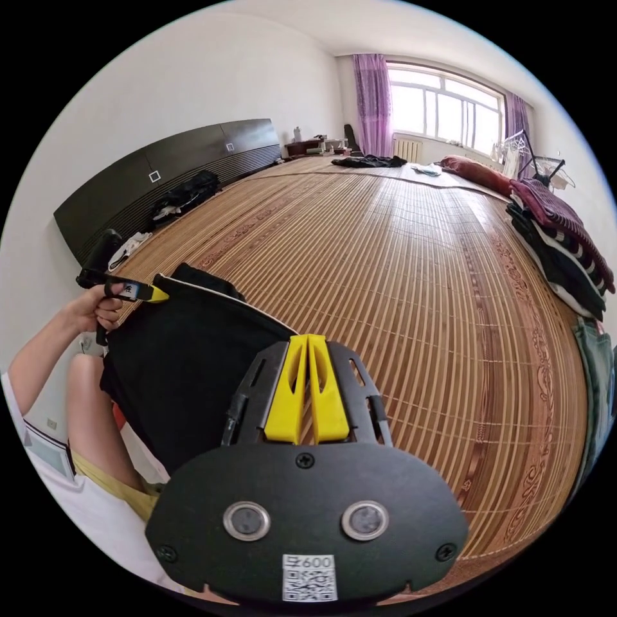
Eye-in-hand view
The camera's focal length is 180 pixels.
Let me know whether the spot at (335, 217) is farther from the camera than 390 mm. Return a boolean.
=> true
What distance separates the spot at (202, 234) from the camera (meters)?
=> about 0.598 m
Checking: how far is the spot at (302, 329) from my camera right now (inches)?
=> about 11.7 in
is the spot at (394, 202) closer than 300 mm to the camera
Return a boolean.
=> false
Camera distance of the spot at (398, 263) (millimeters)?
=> about 362 mm
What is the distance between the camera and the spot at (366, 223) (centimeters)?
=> about 47.6 cm
